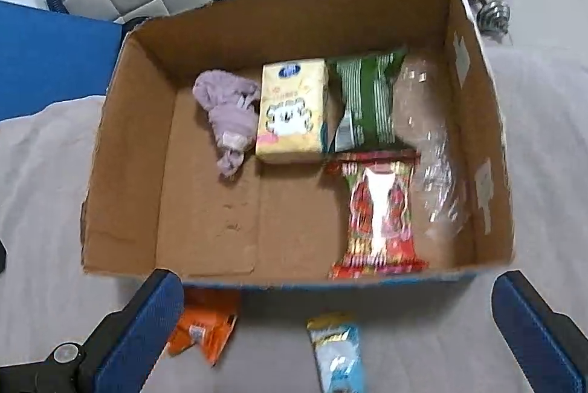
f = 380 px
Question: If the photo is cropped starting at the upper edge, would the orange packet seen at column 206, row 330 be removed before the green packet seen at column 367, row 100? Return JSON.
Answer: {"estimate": "no"}

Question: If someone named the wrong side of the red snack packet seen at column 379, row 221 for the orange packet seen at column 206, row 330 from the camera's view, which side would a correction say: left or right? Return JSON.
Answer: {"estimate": "left"}

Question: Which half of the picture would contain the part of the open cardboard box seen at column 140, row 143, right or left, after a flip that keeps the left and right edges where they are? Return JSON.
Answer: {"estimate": "left"}

